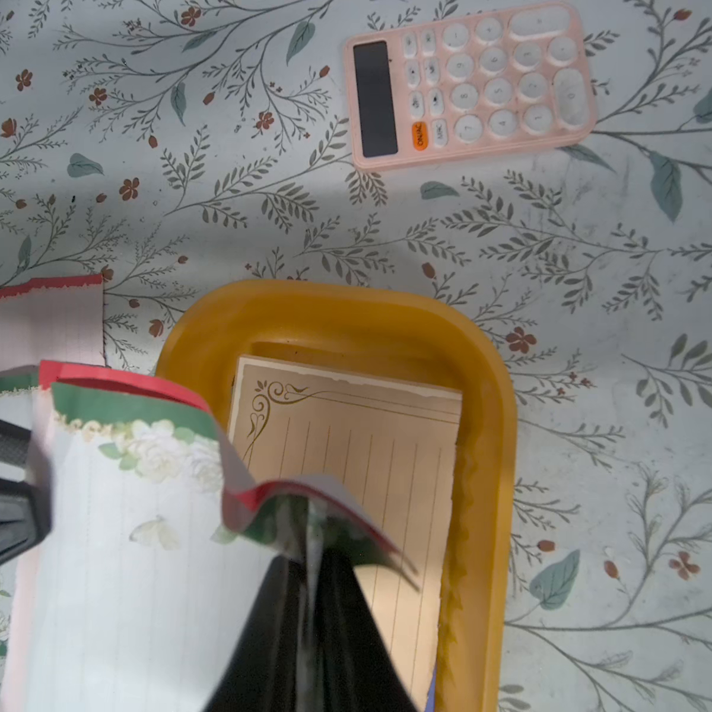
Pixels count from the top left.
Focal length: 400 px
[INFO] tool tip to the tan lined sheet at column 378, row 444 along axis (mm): 116
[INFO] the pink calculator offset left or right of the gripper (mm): 92 right
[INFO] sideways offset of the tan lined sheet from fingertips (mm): 34 right
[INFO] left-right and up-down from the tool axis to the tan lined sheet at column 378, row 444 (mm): 34 right, 55 down
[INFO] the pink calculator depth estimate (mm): 244
